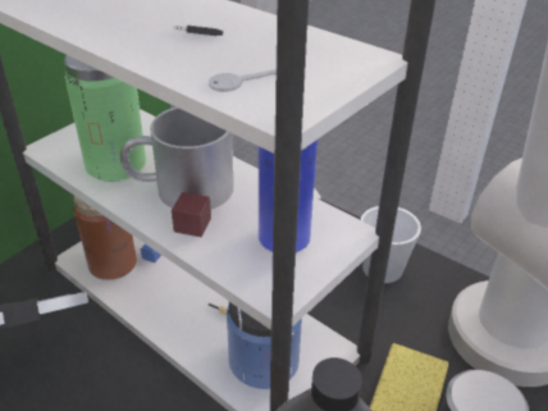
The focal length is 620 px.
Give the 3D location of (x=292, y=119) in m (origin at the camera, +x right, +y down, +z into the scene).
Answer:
(0.012, -0.055, 0.401)

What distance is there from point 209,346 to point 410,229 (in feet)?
1.04

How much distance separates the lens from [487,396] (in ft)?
2.00

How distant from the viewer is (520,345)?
74.5 centimetres

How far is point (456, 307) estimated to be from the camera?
79.5 cm

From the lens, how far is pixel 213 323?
791 mm

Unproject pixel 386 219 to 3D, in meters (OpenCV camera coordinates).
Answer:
(0.110, 0.014, 0.621)

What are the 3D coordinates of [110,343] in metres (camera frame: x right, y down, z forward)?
(-0.209, 0.178, 0.778)

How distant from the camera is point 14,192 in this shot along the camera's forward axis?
93.9cm

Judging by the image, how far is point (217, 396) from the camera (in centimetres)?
71.2

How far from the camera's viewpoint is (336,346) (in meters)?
0.77

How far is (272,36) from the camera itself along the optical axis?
0.56 metres

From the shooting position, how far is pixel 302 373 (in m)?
0.74

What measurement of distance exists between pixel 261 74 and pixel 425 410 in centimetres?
41.3

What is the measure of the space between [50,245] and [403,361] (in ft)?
1.62
